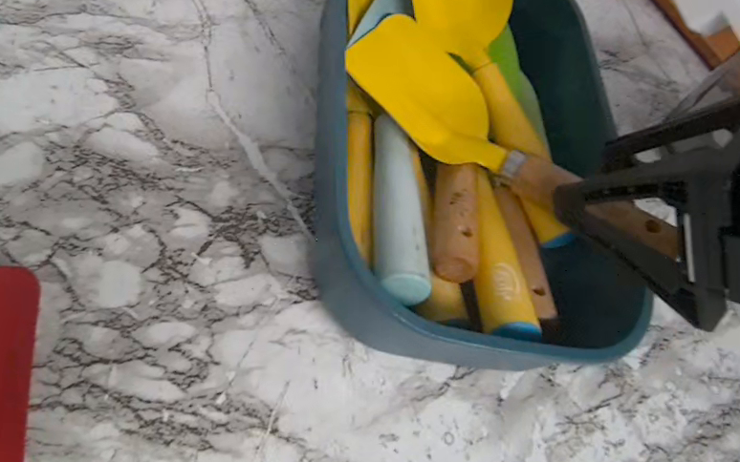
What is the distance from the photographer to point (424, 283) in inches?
11.41

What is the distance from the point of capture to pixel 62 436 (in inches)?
9.78

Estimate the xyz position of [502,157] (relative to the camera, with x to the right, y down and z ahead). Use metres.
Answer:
(0.064, -0.037, 0.329)

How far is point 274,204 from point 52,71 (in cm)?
12.8

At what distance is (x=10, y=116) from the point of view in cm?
28.0

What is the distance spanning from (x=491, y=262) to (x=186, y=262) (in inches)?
5.58

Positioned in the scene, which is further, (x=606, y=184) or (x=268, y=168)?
(x=268, y=168)

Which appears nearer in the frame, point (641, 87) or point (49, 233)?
point (49, 233)

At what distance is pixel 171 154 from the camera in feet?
1.016

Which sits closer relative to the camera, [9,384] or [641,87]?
[9,384]

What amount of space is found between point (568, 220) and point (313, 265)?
12.0 centimetres

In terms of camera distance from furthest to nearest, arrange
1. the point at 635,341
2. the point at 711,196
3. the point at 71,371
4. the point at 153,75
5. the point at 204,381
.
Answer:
the point at 153,75
the point at 635,341
the point at 204,381
the point at 71,371
the point at 711,196

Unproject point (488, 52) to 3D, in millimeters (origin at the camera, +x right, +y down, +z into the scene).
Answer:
(64, -94, 356)

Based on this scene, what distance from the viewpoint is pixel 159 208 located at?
297 millimetres

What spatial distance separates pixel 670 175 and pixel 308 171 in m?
0.171

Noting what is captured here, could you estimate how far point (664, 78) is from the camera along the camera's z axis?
51.3cm

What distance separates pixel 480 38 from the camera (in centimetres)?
35.2

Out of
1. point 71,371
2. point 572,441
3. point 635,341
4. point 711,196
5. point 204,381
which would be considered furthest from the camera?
point 572,441

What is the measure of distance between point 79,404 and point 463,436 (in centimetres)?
17.3

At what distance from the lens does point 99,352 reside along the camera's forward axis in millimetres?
264

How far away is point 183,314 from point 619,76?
1.192 ft

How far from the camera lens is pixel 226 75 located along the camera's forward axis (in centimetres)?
34.1

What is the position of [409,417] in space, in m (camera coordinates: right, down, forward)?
(0.016, 0.078, 0.315)
